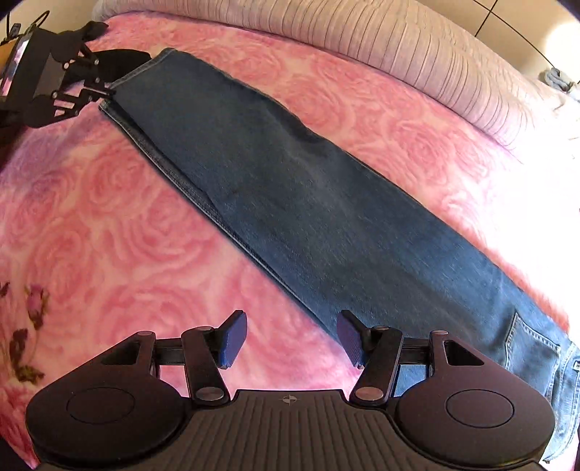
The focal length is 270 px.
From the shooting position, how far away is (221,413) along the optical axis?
5.1 centimetres

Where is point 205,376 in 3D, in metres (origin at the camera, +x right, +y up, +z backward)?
(-0.021, -0.033, -0.065)

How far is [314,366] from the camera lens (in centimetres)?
22.4

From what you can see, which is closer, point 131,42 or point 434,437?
point 434,437

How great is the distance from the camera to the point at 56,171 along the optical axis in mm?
244

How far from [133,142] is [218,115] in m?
0.110

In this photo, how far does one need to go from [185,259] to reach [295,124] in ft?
0.693

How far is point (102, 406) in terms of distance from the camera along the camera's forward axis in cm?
4.5

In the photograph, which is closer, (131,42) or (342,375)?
(342,375)

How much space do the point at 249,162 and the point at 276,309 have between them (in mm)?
158

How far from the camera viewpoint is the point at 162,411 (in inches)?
1.90

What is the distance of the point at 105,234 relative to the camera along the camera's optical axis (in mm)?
230

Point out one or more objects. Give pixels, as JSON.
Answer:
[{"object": "dark blue folded denim jeans", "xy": [308, 203]}, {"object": "striped cushion", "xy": [417, 47]}]

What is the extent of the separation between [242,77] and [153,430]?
17.49 inches

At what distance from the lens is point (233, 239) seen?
0.823 feet

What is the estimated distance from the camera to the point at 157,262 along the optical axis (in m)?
0.231

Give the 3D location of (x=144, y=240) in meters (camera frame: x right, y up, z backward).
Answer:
(-0.132, 0.010, -0.236)

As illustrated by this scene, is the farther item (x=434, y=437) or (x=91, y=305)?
(x=91, y=305)
